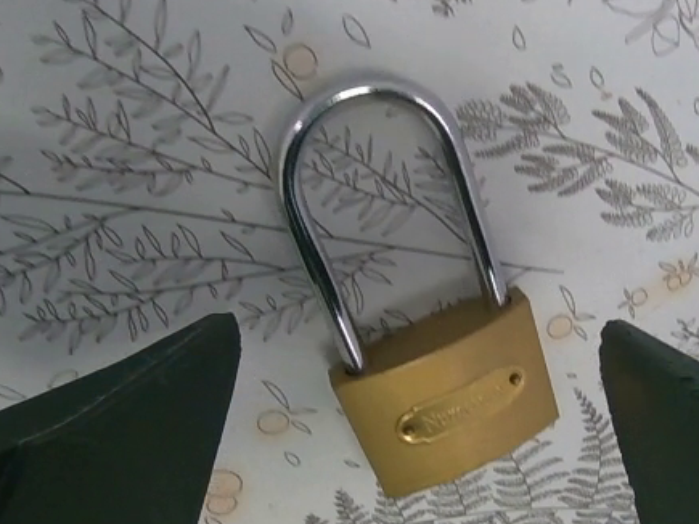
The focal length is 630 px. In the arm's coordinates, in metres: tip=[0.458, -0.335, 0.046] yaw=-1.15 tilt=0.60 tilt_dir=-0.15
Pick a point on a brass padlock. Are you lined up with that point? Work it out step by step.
Brass padlock: pixel (447, 393)
Going straight down, the gripper lands at: (388, 295)
Gap right in the picture ≈ 0.012 m
Gap up in the picture ≈ -0.023 m
Picture right, in the arm's axes = (cos(yaw), sin(yaw)) = (cos(-1.15), sin(-1.15)) = (0.408, -0.913)
Picture up, in the arm's axes = (-sin(yaw), cos(yaw)) = (0.913, 0.408)
Move = gap right * picture right + gap up * picture up = 0.012 * (0.408, -0.913) + (-0.023) * (0.913, 0.408) = (-0.016, -0.020) m
New position = tip + move = (0.458, -0.335) + (-0.016, -0.020) = (0.442, -0.355) m
Distance to move = sqrt((-0.016)^2 + (-0.020)^2) = 0.026 m
Lined up (within 0.02 m)? 0.026 >= 0.02, so no
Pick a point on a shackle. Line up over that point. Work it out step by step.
Shackle: pixel (380, 87)
Going straight down, the gripper lands at: (388, 295)
Gap right in the picture ≈ -0.001 m
Gap up in the picture ≈ 0.054 m
Picture right, in the arm's axes = (cos(yaw), sin(yaw)) = (cos(-1.15), sin(-1.15)) = (0.408, -0.913)
Picture up, in the arm's axes = (-sin(yaw), cos(yaw)) = (0.913, 0.408)
Move = gap right * picture right + gap up * picture up = -0.001 * (0.408, -0.913) + 0.054 * (0.913, 0.408) = (0.049, 0.023) m
New position = tip + move = (0.458, -0.335) + (0.049, 0.023) = (0.507, -0.312) m
Distance to move = sqrt(0.049^2 + 0.023^2) = 0.054 m
Lined up before moving (within 0.02 m)? 0.054 >= 0.02, so no
